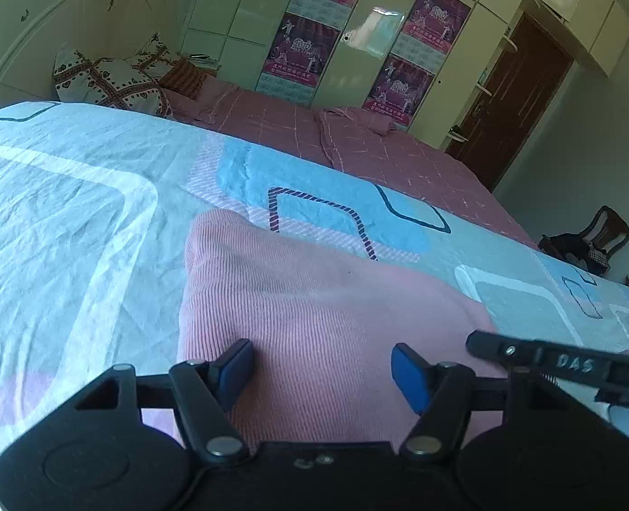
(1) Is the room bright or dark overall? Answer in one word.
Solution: Bright
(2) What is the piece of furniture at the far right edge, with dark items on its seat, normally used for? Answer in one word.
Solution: Sitting
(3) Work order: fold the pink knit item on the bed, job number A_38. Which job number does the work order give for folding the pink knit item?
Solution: The work order gives job number A_38.
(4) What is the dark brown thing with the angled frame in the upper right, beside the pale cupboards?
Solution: It is a brown door.
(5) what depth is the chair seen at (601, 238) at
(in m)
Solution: ~2.04 m.
